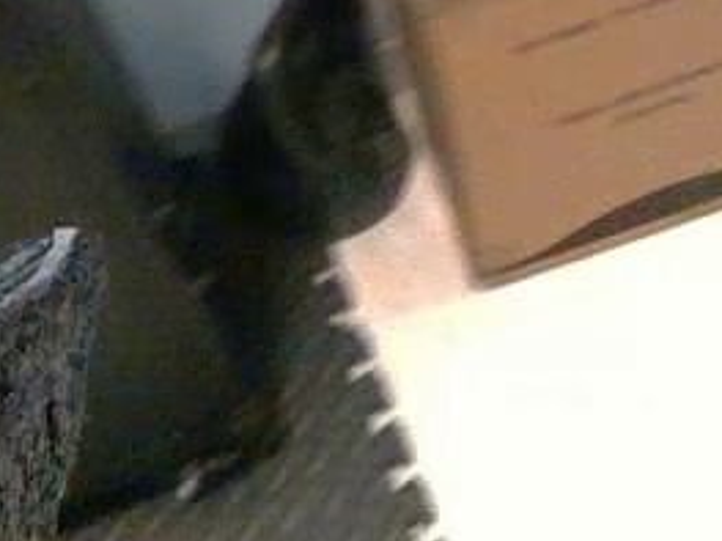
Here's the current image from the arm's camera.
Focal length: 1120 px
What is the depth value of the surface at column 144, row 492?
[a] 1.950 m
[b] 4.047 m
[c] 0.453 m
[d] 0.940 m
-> d
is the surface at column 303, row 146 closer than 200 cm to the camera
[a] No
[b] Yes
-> b
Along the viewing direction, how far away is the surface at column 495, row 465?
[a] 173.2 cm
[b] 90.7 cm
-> b
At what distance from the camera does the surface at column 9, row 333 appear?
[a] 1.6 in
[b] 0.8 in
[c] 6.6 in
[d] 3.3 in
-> d
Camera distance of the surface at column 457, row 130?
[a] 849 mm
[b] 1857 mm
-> a
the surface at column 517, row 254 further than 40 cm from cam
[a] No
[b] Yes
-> b
